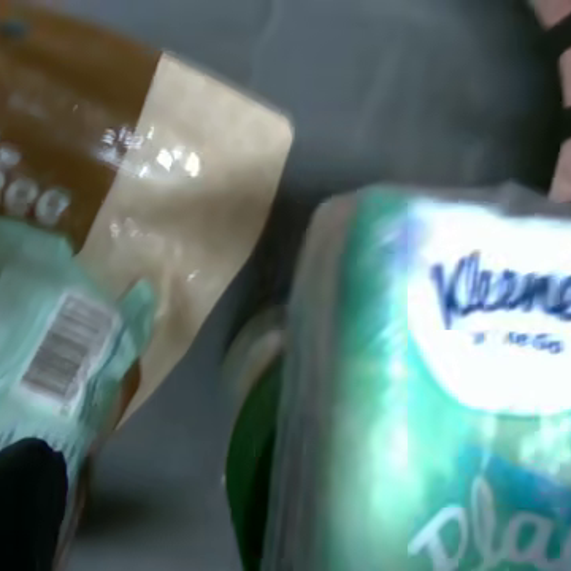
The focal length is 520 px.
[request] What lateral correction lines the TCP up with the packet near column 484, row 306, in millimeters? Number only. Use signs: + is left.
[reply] -21
